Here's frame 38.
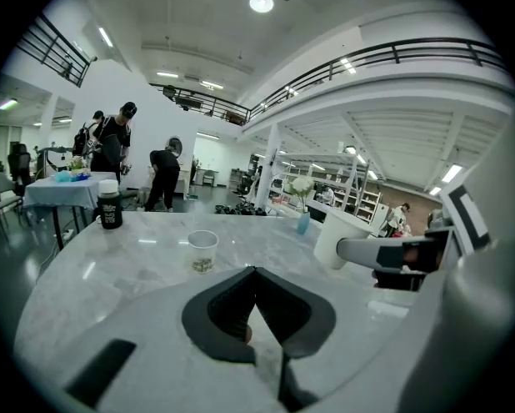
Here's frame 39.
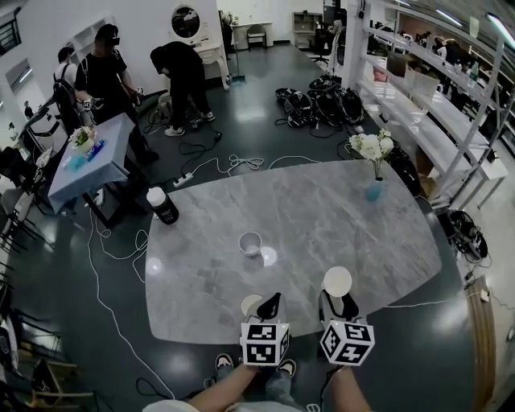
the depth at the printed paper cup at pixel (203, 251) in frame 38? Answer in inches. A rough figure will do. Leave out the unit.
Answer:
10
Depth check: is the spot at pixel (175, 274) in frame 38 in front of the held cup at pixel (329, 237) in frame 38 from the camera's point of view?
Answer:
no
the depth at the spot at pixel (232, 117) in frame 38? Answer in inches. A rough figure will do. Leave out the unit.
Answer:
188
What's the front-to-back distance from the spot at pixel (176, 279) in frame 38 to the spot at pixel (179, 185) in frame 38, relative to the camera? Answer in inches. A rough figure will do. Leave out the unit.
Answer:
101
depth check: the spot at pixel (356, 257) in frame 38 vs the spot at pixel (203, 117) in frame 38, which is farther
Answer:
spot at pixel (203, 117) in frame 38
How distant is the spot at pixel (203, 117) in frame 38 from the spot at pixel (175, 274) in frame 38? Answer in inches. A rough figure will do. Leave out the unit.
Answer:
208
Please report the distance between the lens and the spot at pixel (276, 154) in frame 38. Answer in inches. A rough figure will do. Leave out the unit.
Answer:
115
